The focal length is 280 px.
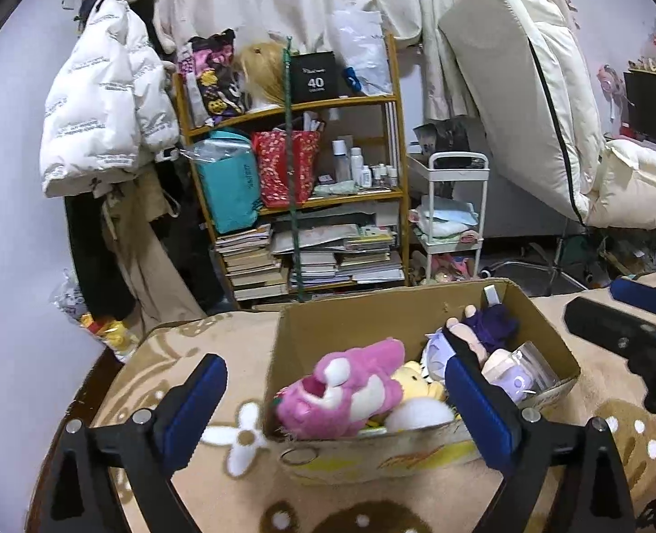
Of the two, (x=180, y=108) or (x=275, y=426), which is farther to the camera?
(x=180, y=108)

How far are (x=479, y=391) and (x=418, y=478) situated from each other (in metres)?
0.187

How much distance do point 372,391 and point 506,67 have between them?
2.739 feet

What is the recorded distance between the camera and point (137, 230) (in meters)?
0.778

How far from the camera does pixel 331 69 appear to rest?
70.6 cm

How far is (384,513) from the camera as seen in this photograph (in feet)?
0.537

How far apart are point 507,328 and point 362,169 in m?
0.813

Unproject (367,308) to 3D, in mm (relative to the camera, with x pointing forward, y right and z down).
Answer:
(268, 39, 40)

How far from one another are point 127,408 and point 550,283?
128.3 centimetres

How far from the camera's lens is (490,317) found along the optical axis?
252 millimetres

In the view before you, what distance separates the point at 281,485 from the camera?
0.646 ft

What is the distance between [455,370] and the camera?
0.312 feet

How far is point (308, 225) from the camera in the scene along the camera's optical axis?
997mm

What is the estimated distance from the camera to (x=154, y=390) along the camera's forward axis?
303mm

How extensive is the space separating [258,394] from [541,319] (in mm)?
315

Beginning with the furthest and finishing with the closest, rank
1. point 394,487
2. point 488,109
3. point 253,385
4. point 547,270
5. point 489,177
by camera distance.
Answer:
point 489,177 → point 547,270 → point 488,109 → point 253,385 → point 394,487

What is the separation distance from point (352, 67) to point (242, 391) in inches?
35.02

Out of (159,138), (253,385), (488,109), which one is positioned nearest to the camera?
(253,385)

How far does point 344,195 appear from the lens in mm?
904

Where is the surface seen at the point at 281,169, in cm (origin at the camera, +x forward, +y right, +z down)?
(82.6, -14.5, -30.3)

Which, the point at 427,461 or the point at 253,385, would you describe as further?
the point at 253,385

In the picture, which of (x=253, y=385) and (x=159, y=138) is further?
(x=159, y=138)

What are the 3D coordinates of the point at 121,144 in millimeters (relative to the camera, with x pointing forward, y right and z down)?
(489, -500, -299)
